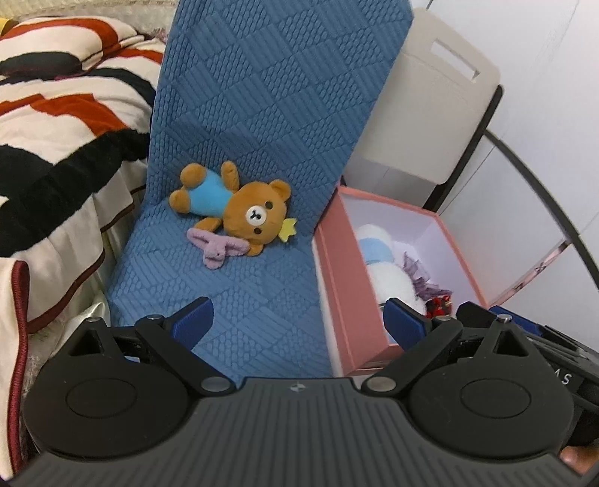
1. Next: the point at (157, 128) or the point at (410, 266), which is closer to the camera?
The point at (157, 128).
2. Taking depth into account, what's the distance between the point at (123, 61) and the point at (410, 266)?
Around 92.6cm.
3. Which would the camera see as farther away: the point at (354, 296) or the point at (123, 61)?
The point at (123, 61).
